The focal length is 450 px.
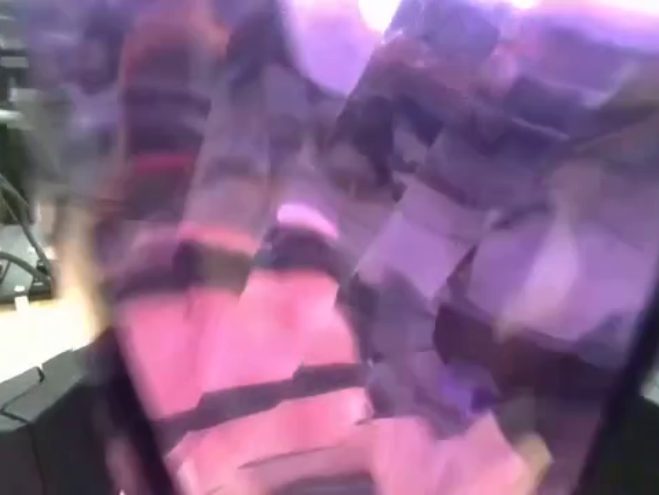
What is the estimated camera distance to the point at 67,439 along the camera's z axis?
6.5 cm

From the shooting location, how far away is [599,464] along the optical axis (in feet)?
0.258

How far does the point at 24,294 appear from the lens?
462 millimetres

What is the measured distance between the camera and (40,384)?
6.3 centimetres

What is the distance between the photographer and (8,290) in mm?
457

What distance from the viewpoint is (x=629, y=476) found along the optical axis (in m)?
0.072

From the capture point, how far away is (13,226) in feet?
1.871

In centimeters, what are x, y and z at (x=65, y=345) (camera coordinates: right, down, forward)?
(-26.0, 9.7, 41.6)

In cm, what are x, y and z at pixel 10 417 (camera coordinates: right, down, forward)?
(-4.2, 2.2, 5.4)

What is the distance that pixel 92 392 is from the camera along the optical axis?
0.223 ft

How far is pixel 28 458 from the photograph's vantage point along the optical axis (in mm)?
55
